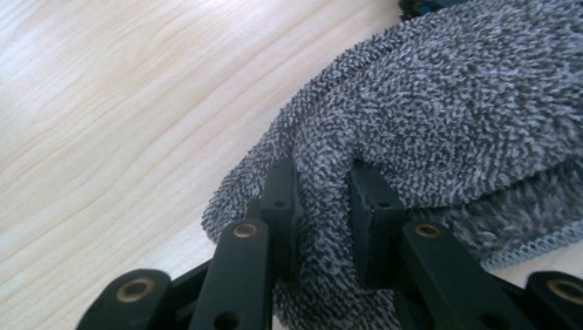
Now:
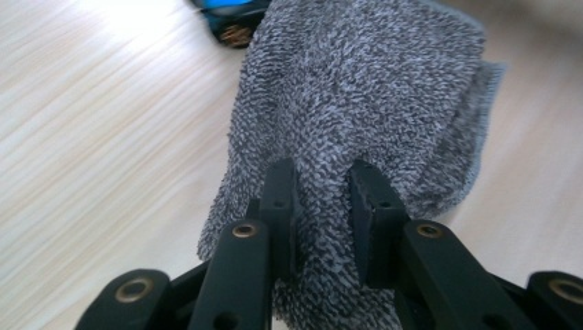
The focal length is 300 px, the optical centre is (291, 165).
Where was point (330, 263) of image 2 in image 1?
moved
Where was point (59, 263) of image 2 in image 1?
hidden
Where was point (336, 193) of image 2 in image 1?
moved
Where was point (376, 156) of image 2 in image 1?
moved
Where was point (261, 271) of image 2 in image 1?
on the gripper
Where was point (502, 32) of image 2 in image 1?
out of view
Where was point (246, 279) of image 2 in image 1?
on the gripper
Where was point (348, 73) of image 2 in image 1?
moved
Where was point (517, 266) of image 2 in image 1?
out of view
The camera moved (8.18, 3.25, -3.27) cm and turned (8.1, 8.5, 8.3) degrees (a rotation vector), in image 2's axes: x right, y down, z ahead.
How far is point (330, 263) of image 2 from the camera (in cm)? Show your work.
In image 1: it moved, so can't triangulate
Depth by eye ≈ 8.3 cm
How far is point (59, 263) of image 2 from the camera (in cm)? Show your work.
In image 1: hidden, so can't triangulate
Depth by eye ≈ 15.0 cm
